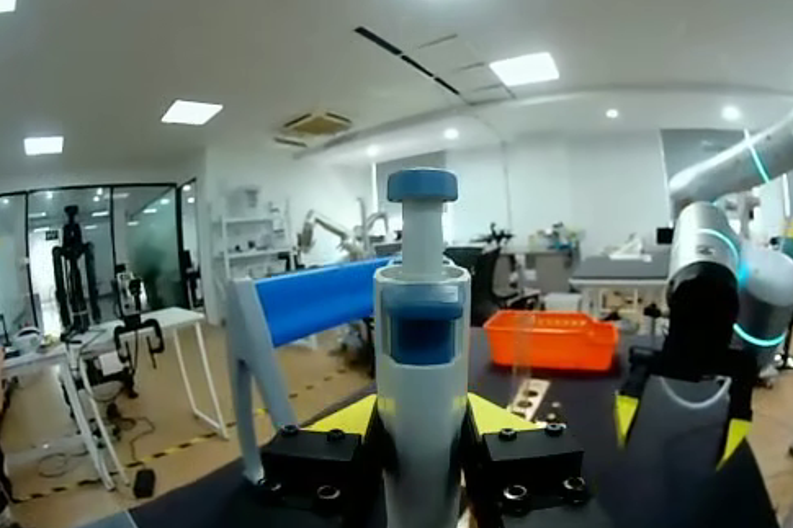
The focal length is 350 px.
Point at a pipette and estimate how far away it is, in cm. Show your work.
Position in the image: (422, 416)
Edges: (376, 384), (466, 384)
Span in the image = 466 - 376 = 90 px
Actual span ~ 2.1 cm
Distance = focal length * actual span / span in the image = 350 * 2.1 / 90 = 8.2 cm
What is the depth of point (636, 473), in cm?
31.4
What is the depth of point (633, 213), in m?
4.50
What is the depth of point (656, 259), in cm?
227.2
